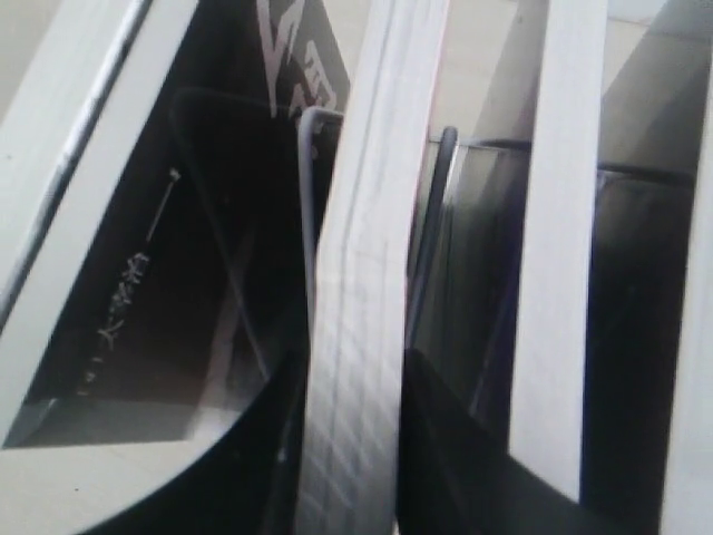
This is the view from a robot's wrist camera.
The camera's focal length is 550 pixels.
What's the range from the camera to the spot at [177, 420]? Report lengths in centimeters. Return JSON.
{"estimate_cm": 15}

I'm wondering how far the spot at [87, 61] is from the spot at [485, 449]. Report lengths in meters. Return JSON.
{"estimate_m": 0.11}

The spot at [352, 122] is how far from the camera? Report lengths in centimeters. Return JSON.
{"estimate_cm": 10}

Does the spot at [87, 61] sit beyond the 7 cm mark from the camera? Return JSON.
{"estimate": true}

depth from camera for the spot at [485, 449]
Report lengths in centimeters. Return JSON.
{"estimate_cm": 7}

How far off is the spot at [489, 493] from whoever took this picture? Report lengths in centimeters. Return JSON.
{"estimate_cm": 6}

